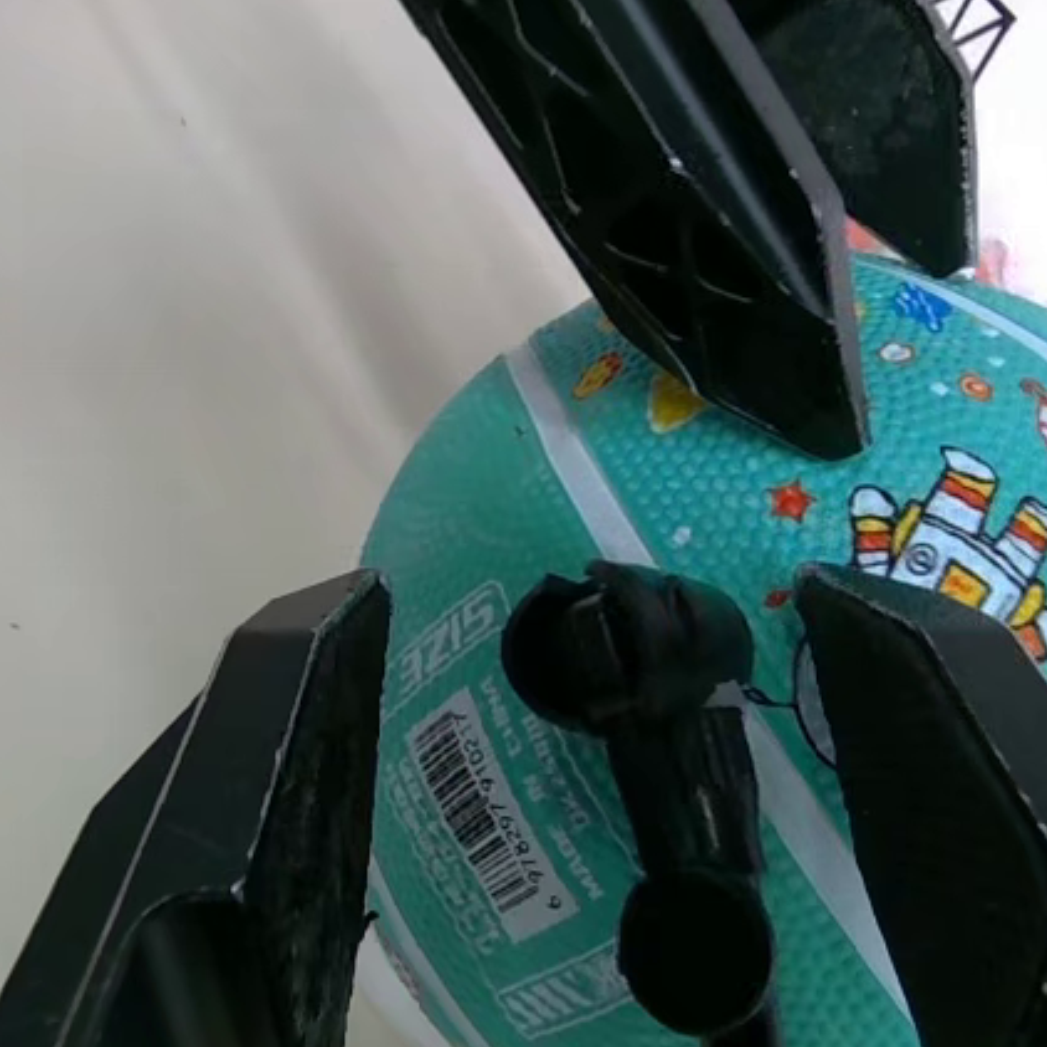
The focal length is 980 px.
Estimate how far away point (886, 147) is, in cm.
14.6
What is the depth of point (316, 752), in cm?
7.1
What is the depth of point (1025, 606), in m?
0.102
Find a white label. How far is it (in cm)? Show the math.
Location: (452, 750)
Edge pixels: (433, 712), (543, 929)
Apparent span = sqrt((543 - 433)^2 + (929 - 712)^2) = 243 px
Physical span: about 2.8 cm
Distance from the camera = focal length * physical span / apparent span = 980 * 2.8 / 243 = 11.3 cm
